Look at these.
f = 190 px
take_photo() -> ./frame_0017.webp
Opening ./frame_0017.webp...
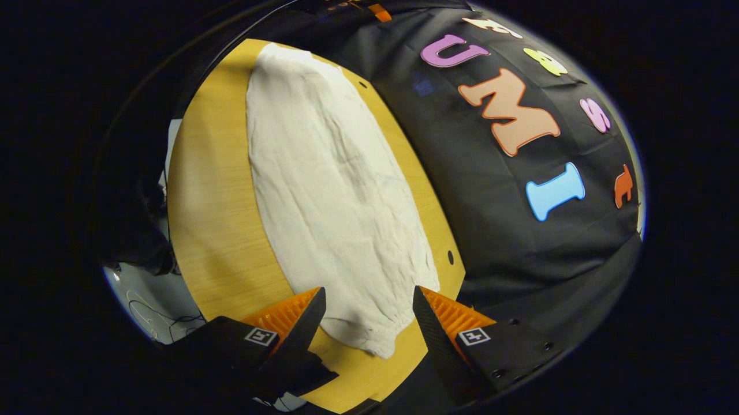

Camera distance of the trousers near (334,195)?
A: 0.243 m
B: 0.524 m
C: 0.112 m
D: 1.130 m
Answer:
A: 0.243 m
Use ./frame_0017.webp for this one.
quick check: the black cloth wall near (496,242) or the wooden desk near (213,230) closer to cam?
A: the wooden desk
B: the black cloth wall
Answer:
A: the wooden desk
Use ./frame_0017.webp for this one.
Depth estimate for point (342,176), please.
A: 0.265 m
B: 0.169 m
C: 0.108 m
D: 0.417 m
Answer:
A: 0.265 m
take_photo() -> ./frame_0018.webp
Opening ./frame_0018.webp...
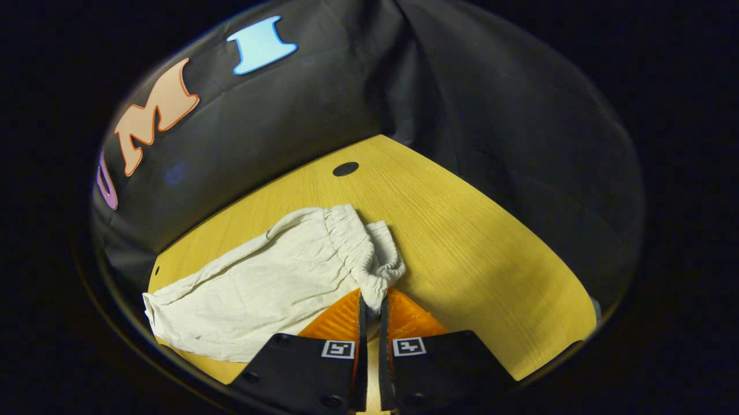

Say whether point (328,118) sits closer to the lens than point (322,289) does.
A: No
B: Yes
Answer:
A: No
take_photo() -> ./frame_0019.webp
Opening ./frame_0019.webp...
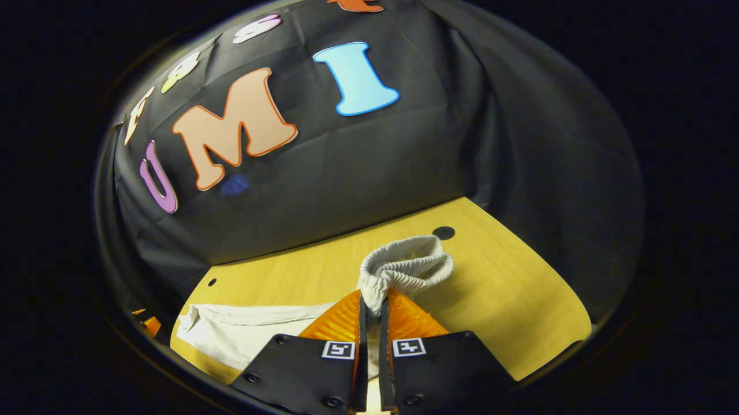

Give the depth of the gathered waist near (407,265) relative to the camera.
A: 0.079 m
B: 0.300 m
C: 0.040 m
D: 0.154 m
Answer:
D: 0.154 m
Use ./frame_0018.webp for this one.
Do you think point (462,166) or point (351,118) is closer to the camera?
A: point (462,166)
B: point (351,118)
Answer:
B: point (351,118)
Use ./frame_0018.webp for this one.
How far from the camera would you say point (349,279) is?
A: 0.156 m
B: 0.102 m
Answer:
A: 0.156 m
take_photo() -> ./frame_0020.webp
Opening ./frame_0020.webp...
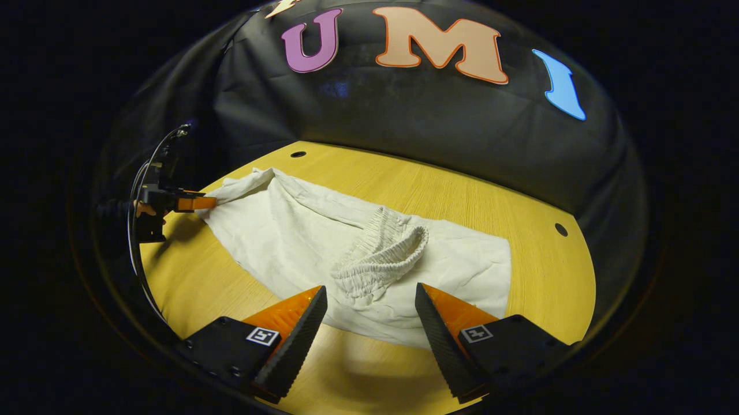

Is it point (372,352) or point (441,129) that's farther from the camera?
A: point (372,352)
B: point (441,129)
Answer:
B: point (441,129)
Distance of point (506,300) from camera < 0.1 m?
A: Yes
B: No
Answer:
B: No
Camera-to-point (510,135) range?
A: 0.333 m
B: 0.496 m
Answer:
A: 0.333 m
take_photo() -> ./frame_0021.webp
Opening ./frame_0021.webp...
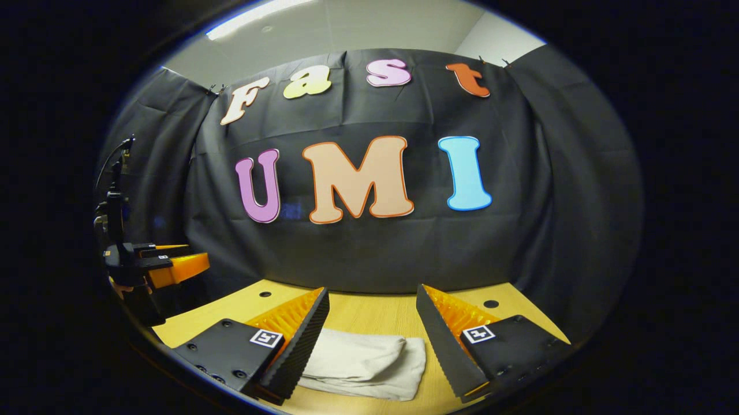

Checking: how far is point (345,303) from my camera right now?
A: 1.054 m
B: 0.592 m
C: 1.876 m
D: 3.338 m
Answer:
B: 0.592 m
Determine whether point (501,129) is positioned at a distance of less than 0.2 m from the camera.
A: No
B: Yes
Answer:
A: No
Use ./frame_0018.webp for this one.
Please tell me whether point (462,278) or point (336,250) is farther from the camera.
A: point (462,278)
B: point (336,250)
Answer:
B: point (336,250)
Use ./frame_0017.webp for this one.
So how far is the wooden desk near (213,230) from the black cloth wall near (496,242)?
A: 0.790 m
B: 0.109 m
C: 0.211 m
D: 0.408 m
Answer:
A: 0.790 m
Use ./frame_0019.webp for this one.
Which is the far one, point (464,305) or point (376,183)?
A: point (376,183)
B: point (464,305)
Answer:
A: point (376,183)
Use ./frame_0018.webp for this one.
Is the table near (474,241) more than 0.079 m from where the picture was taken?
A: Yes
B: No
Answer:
A: Yes
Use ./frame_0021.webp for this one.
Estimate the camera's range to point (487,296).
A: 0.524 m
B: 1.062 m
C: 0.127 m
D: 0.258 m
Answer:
A: 0.524 m
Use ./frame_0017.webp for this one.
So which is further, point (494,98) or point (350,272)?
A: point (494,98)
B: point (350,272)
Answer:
A: point (494,98)
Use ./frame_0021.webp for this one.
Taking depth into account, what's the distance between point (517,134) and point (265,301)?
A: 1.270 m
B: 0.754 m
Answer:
A: 1.270 m
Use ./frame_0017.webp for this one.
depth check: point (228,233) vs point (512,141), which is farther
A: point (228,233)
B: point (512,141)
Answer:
B: point (512,141)
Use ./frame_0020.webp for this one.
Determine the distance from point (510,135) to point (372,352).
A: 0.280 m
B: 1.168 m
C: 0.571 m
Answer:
C: 0.571 m
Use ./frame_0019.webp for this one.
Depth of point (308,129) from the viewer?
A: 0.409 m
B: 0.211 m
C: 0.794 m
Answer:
A: 0.409 m
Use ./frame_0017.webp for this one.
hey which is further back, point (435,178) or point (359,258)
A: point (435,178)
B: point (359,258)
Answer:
A: point (435,178)
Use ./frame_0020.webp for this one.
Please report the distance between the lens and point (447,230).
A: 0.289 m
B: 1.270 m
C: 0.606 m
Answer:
A: 0.289 m
